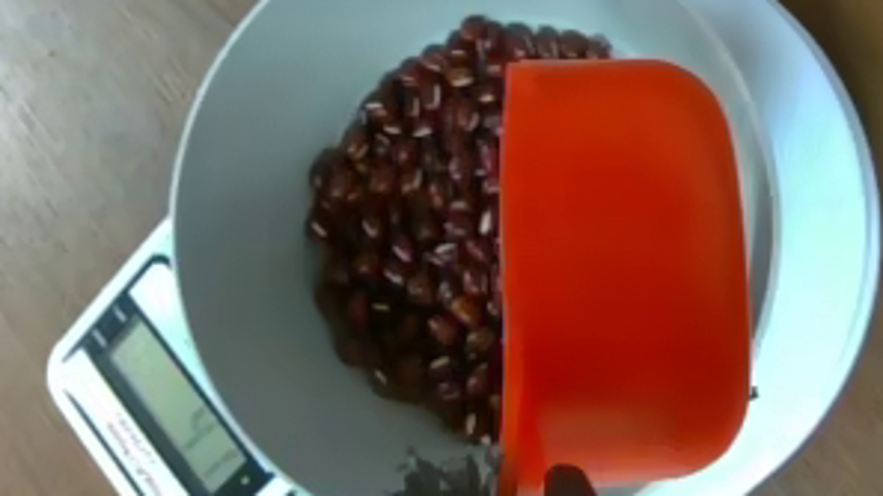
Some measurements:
### Width across the orange scoop at pixel [625, 224], please.
Close to 0.028 meters.

### Tell me the distance from the camera to the orange scoop at pixel [625, 224].
Roughly 0.109 meters from the viewpoint.

### What's the real length of the orange scoop at pixel [625, 224], longest dimension?
My estimate is 0.051 meters.

